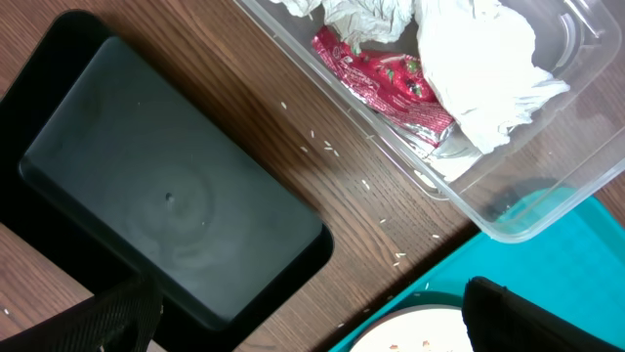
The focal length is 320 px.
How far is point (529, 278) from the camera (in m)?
0.294
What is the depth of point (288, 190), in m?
0.289
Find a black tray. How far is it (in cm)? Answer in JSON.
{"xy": [57, 220], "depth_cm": 29.7}
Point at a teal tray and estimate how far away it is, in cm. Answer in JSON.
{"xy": [561, 269], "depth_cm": 29.1}
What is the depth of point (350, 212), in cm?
29.1
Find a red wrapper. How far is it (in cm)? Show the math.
Location: (381, 76)
Edges: (319, 32), (453, 123)
Size in the image = sqrt((453 - 319)**2 + (123 - 32)**2) = 162 px
True size ~ 12.0 cm
Distance from the camera = focal length * true size / size in the image = 320 * 12.0 / 162 = 23.7 cm
